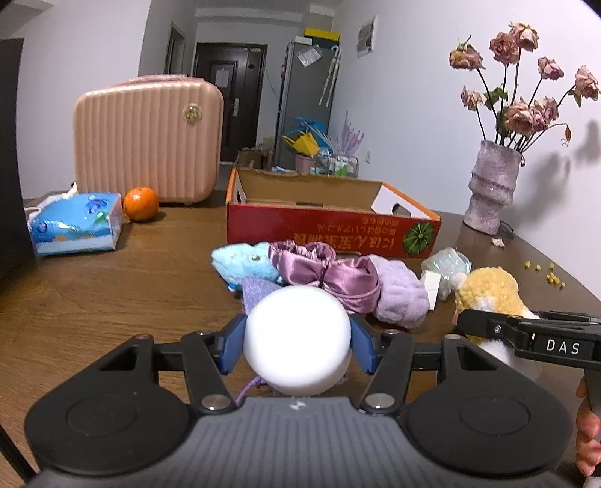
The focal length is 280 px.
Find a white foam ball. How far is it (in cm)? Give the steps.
Location: (297, 340)
Edge pixels: (243, 340), (350, 340)
Apparent span = 350 − 243 = 107 px
Actual span ≈ 4.9 cm
Depth = focal length × actual span ÷ apparent span = 280 × 4.9 ÷ 107 = 12.8 cm
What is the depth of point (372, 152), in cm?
181.7
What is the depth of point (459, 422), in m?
0.05
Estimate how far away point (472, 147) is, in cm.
89.9
